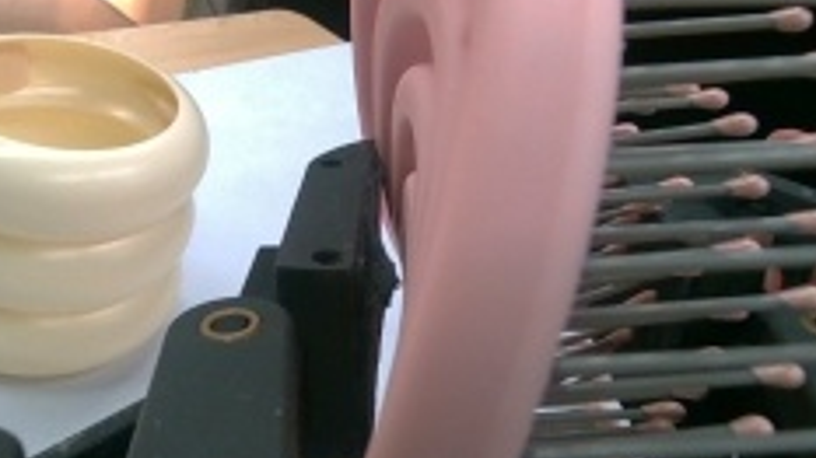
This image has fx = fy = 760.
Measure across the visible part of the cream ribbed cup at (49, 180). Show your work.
True span ≈ 12.7 cm
Edges: (49, 36), (49, 372)
Apparent span = 372 − 36 = 336 px
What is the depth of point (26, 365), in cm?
27.2
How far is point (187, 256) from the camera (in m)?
0.365
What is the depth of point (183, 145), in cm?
26.6
